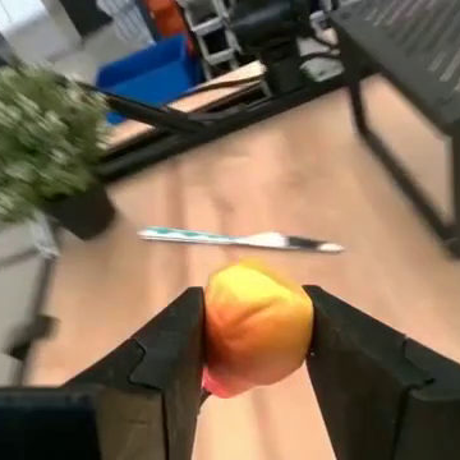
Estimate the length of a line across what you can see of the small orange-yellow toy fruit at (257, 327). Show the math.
Real size ~ 2.7 cm
Edges: (257, 385), (259, 264)
Size in pixels = sqrt((259 - 257)**2 + (385 - 264)**2) = 121 px
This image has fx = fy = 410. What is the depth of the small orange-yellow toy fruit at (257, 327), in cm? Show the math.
Distance = focal length * real size / size in pixels = 410 * 2.7 / 121 = 9.1 cm
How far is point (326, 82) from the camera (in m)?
0.533
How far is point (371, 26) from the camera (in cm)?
33.6
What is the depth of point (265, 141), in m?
0.525
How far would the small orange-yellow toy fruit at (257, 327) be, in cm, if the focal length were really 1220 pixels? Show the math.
Distance = focal length * real size / size in pixels = 1220 * 2.7 / 121 = 27.2 cm
